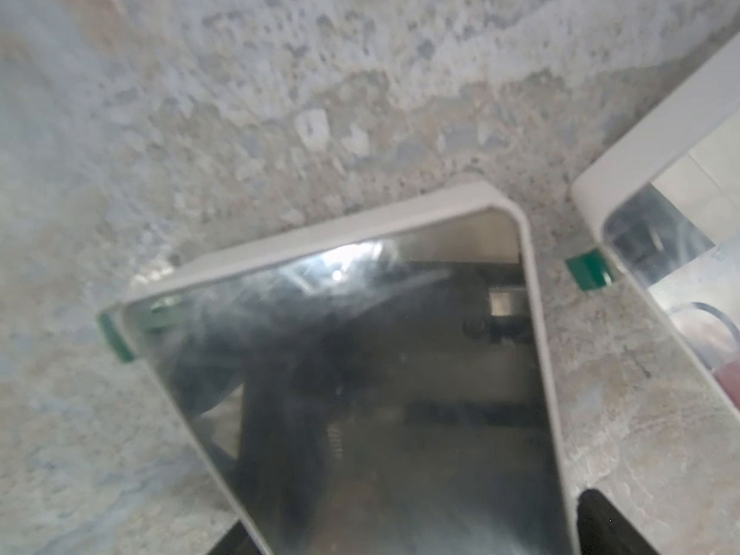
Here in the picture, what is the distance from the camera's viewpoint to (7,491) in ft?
0.311

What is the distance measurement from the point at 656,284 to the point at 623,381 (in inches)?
1.56

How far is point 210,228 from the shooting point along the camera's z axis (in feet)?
0.251

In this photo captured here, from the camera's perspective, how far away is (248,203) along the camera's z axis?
0.247 feet

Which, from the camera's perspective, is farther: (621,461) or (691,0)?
(621,461)

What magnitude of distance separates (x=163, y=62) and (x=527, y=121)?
60 mm

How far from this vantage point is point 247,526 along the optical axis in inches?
3.17

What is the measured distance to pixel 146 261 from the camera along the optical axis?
79 millimetres

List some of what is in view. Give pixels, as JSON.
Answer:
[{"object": "flat mirror-faced alarm clock", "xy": [371, 407]}]

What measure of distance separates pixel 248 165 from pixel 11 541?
9.2 cm

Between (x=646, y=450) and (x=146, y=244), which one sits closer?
(x=146, y=244)

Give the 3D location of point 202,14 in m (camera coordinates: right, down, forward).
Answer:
(-0.024, -0.037, 0.065)

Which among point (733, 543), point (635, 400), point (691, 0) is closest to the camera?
point (691, 0)

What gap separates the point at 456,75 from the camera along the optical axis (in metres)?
0.067

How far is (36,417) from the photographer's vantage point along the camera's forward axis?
8.9 cm

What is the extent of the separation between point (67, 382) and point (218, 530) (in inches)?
1.76

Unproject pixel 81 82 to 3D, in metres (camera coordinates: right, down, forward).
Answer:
(-0.042, -0.027, 0.069)

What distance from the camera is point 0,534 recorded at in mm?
99
